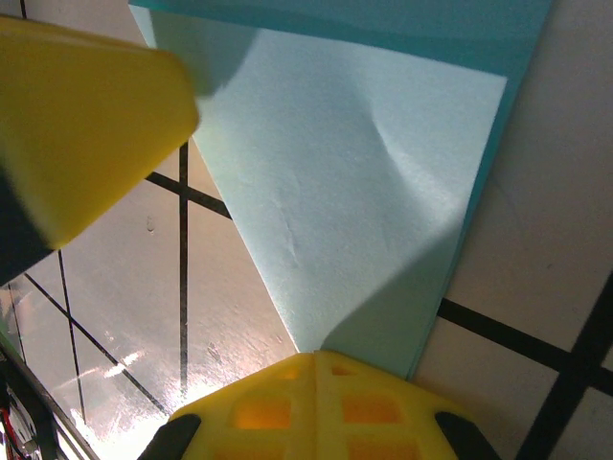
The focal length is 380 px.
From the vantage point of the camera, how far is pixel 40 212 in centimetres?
6.1

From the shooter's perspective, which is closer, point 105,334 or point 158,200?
point 158,200

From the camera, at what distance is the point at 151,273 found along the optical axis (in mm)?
135

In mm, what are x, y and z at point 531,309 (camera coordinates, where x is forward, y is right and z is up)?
(61, 37, -12)

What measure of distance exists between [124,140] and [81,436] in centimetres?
26.1

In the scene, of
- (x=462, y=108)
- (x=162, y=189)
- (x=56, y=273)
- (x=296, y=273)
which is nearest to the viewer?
(x=462, y=108)

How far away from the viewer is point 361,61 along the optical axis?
6.7 cm

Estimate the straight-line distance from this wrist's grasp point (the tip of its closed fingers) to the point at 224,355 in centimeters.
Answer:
3.8

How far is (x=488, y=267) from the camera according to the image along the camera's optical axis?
63 millimetres

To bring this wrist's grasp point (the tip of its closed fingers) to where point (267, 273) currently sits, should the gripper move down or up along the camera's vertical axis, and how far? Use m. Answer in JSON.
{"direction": "up", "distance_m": 0.024}

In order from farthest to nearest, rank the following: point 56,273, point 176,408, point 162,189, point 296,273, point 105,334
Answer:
point 56,273, point 105,334, point 176,408, point 162,189, point 296,273

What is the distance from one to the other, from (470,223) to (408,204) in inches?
0.44

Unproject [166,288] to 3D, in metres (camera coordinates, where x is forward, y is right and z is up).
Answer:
(0.131, -0.049, -0.019)

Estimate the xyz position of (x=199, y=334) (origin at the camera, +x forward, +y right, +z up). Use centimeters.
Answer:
(12.5, -3.5, -3.3)

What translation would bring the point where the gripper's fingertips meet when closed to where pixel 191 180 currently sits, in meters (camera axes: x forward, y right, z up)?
(0.014, -0.035, 0.050)

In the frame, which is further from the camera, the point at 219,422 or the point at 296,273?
the point at 296,273

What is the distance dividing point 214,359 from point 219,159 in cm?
6.7

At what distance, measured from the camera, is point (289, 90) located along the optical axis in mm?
78

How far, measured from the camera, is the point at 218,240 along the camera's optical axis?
10.6 cm

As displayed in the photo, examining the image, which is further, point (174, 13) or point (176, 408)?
point (176, 408)

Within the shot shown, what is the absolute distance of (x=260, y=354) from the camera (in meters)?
0.108

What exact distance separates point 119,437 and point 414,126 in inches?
8.73

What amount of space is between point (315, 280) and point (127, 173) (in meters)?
0.045

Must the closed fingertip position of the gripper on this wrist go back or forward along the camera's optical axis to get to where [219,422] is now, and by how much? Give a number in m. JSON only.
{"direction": "back", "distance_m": 0.031}

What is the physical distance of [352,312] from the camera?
83 millimetres

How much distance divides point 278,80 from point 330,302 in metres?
0.050

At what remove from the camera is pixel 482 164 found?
60mm
